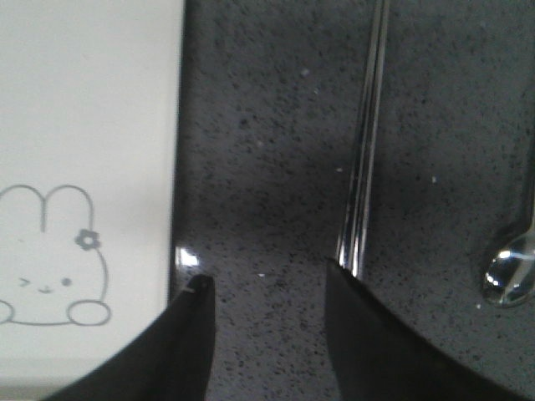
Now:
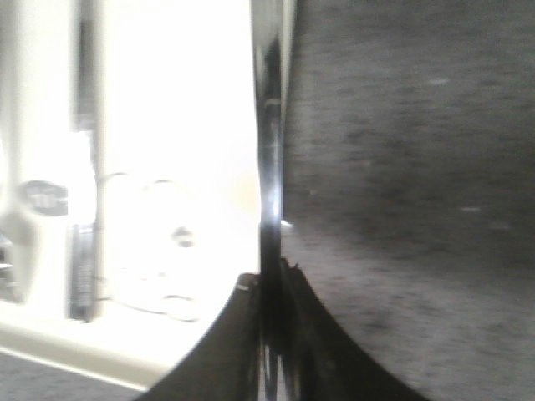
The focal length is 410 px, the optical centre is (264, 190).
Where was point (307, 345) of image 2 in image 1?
on the gripper
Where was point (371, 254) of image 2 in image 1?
[270, 222]
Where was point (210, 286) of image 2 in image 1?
[125, 283]
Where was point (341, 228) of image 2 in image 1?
[241, 204]
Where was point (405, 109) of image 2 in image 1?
[277, 95]
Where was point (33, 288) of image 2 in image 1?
out of view
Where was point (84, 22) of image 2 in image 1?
out of view
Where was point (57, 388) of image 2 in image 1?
out of view
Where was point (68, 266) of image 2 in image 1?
out of view
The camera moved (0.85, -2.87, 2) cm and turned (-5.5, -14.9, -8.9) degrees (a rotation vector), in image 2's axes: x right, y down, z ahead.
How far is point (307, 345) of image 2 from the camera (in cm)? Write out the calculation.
Match in image 1: it moves with the camera, so can't triangulate
Estimated depth ~ 7.7 cm
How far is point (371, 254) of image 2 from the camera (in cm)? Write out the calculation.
Match in image 1: (270, 222)
Lens distortion: small
With the camera's turn undone = (270, 222) rotated by (5.5, 14.9, 8.9) degrees = (377, 192)
Disparity in y = 192 - 254 = -62 px
Pixels from centre = 192 - 190 = 2 px
Depth = (focal length * move down - pixels from centre * move ahead) / disparity = (410 * (-2.87) - 2 * 2) / (-62) = (-1176.7 - 4) / (-62) = -1180.7 / (-62) = 19.0 cm
